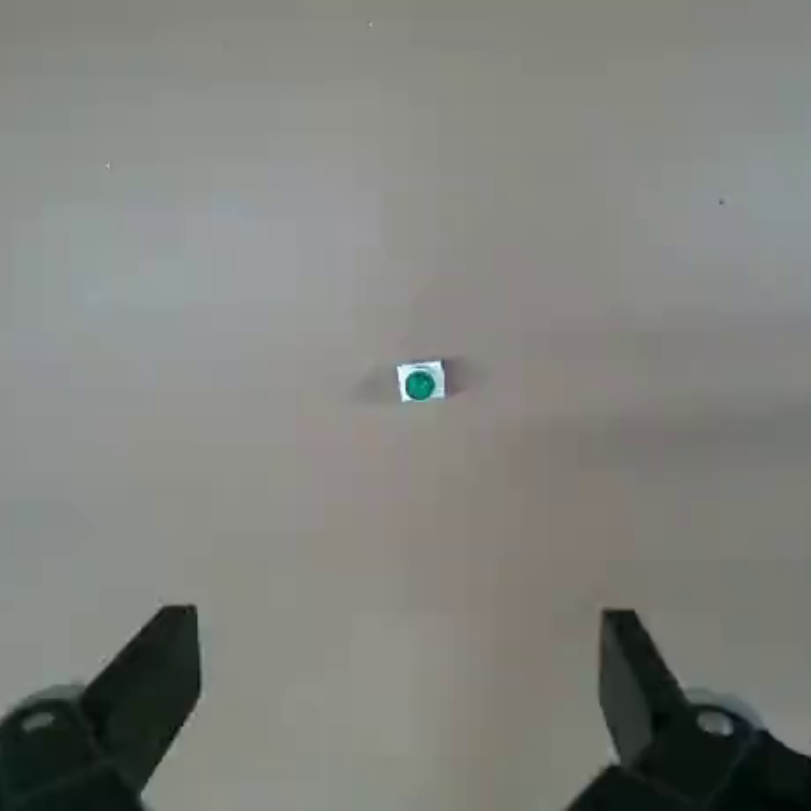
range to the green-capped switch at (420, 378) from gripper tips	41 centimetres
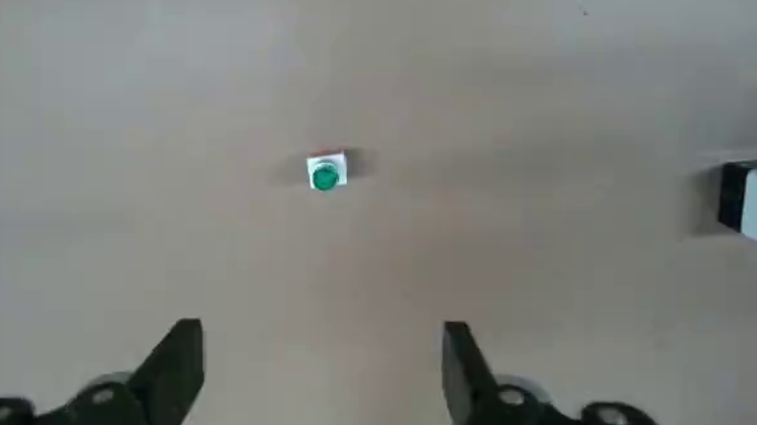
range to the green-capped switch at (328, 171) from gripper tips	32 centimetres
